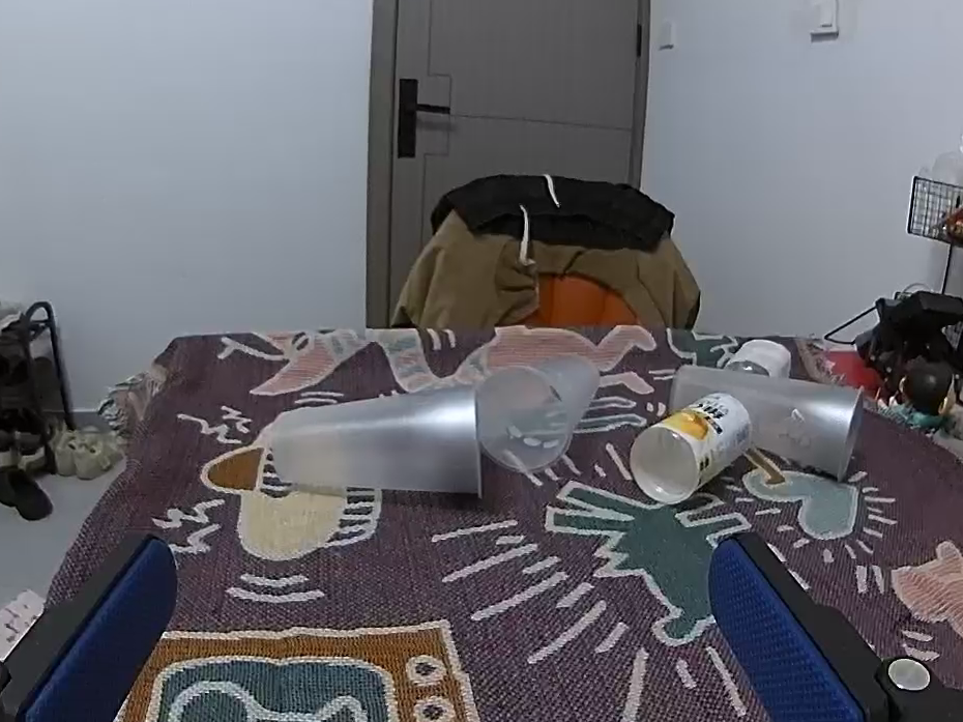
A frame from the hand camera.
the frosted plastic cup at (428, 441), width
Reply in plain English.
From the image, the width of the frosted plastic cup at (428, 441) is estimated at 0.07 meters.
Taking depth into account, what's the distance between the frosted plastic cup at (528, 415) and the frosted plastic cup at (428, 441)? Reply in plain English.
From the frosted plastic cup at (528, 415) to the frosted plastic cup at (428, 441) it is 0.10 meters.
